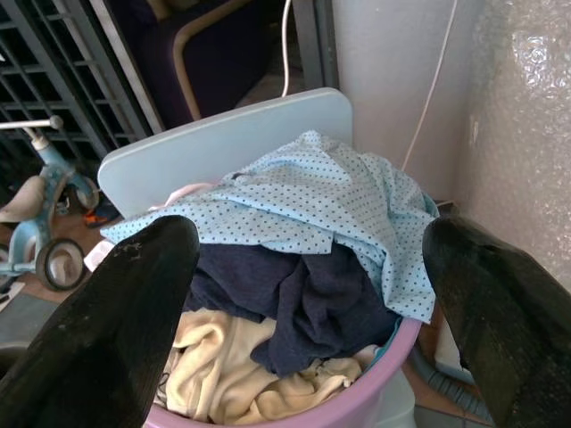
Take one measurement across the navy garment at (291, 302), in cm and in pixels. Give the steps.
Real size ≈ 9.1 cm
Endpoints: (291, 254), (292, 373)
Size in the image = sqrt((292 - 291)^2 + (373 - 254)^2) = 119 px
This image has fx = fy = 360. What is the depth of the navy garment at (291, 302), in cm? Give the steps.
Distance from the camera = focal length * real size / size in the image = 360 * 9.1 / 119 = 27.5 cm
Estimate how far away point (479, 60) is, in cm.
37.6
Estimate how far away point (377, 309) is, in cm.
29.2
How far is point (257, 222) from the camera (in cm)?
29.1
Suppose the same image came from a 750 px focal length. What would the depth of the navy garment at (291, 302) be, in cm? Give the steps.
Distance from the camera = focal length * real size / size in the image = 750 * 9.1 / 119 = 57.4 cm
